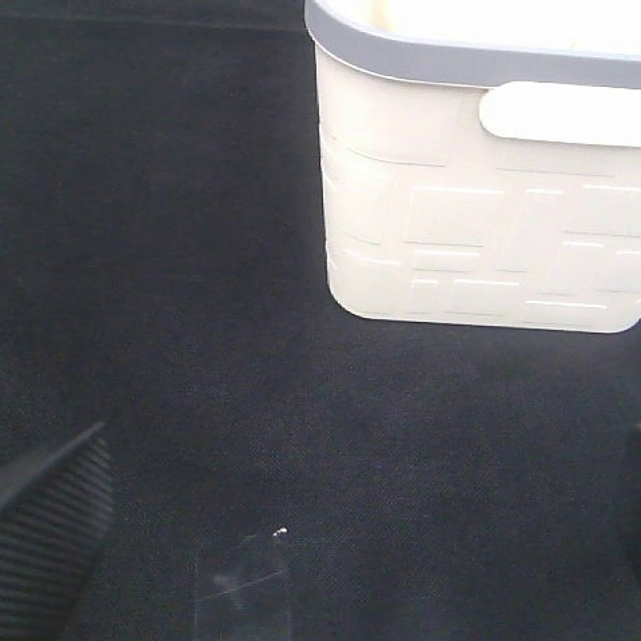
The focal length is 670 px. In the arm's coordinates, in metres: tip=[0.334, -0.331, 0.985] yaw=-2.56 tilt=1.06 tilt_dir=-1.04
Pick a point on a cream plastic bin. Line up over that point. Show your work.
Cream plastic bin: at (516, 214)
Where the gripper would land: below the image
Error right in the image ≈ 0.091 m
Error up in the image ≈ 0.199 m
Image right, in the arm's axes = (cos(yaw), sin(yaw)) = (cos(-2.56), sin(-2.56)) = (-0.836, -0.549)
Image up, in the arm's axes = (-sin(yaw), cos(yaw)) = (0.549, -0.836)
Move = error right × image right + error up × image up = 0.091 × (-0.836, -0.549) + 0.199 × (0.549, -0.836) = (0.033, -0.216) m
Target = tip + move = (0.334, -0.331) + (0.033, -0.216) = (0.367, -0.547) m
Distance to move = √(0.033² + (-0.216)²) = 0.219 m
Lined up to begin with (within 0.02 m)? 0.219 ≥ 0.02, so no
